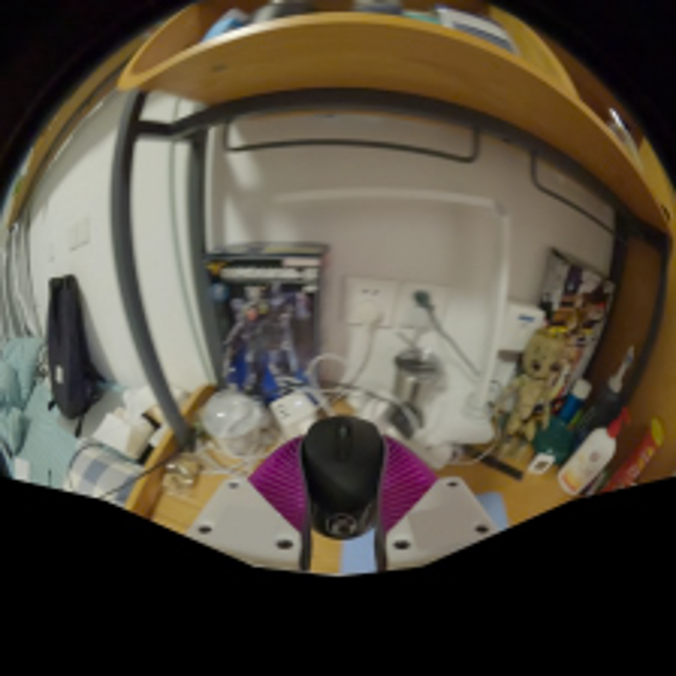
- Can you tell if point (x=158, y=215) is closer to the camera than point (x=327, y=544)?
Options: Yes | No
- No
- Camera-to-point (x=390, y=224) range?
Options: 39.1 centimetres | 75.8 centimetres | 20.2 centimetres
- 39.1 centimetres
- between point (x=514, y=430) and point (x=131, y=297) which is further from camera
Options: point (x=514, y=430) | point (x=131, y=297)
- point (x=514, y=430)
- which one closer to camera, point (x=439, y=128) or point (x=463, y=300)?
Options: point (x=463, y=300) | point (x=439, y=128)
- point (x=439, y=128)
- Measure the straight-line distance from point (x=327, y=544) to point (x=463, y=300).
Options: 45.6 centimetres | 27.0 centimetres
- 45.6 centimetres
